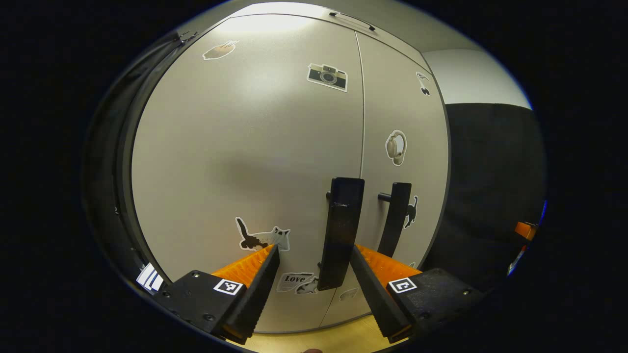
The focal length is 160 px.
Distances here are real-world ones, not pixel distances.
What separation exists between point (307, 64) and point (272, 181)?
0.471ft

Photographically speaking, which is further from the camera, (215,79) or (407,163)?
(407,163)

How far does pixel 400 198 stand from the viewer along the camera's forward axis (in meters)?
0.140

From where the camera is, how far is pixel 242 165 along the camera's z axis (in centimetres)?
11.8

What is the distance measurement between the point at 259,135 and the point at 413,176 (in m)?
0.206

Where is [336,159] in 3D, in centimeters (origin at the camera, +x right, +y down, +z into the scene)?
(2.2, -2.1, 14.7)

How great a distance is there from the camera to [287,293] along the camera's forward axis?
0.147 meters

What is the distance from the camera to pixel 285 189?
0.436ft

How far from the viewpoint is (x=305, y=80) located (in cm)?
12.7

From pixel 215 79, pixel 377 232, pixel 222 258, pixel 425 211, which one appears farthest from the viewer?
pixel 425 211

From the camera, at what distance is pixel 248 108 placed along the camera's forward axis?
0.372ft

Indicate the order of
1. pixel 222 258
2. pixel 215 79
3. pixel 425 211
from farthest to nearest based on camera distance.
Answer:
pixel 425 211 → pixel 222 258 → pixel 215 79

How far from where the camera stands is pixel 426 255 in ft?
0.840

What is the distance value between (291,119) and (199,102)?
9.0cm

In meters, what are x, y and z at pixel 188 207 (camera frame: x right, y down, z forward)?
(-0.110, 0.028, 0.103)

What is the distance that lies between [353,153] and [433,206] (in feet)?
0.730

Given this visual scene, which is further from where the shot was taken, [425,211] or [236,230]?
[425,211]

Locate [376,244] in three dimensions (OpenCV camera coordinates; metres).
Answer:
(0.083, 0.100, 0.182)

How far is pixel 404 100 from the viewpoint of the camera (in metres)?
0.178

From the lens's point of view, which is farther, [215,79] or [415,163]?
[415,163]

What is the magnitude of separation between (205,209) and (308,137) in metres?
0.116

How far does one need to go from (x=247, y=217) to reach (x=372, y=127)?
0.544ft

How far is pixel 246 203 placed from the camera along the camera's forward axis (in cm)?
12.2
